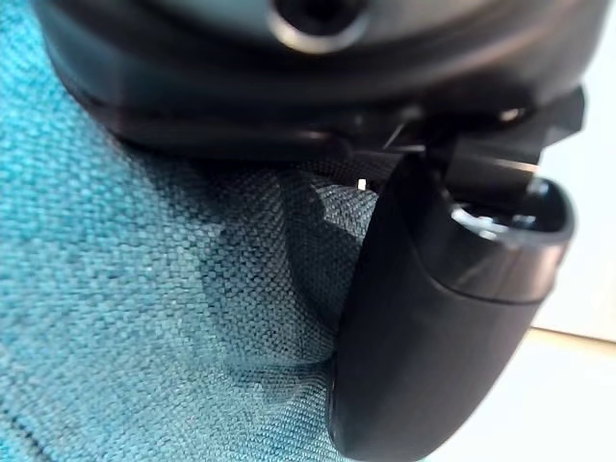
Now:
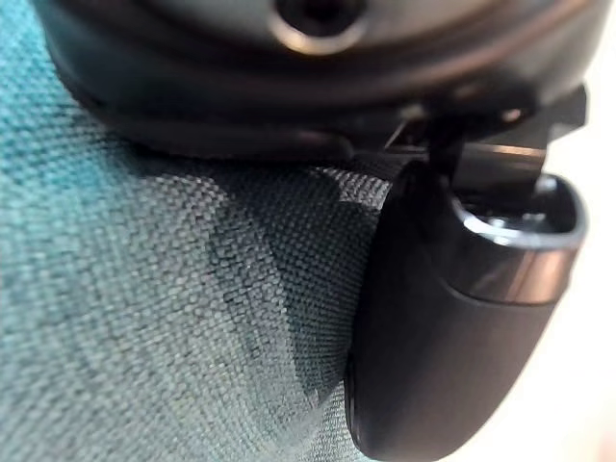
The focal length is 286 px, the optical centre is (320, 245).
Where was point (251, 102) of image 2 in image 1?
on the gripper
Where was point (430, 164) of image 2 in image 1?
on the gripper
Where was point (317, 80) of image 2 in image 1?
on the gripper
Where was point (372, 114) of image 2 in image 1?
on the gripper
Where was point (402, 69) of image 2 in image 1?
on the gripper
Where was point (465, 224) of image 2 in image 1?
moved
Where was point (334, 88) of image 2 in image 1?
on the gripper
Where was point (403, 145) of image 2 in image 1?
on the gripper
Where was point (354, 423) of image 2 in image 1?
on the gripper
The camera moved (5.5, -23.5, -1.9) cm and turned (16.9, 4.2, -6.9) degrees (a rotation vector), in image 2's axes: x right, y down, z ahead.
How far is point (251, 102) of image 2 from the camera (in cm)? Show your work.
Match in image 1: it moves with the camera, so can't triangulate
Estimated depth ≈ 4.7 cm
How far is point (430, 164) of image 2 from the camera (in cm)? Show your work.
Match in image 1: it moves with the camera, so can't triangulate
Estimated depth ≈ 6.2 cm
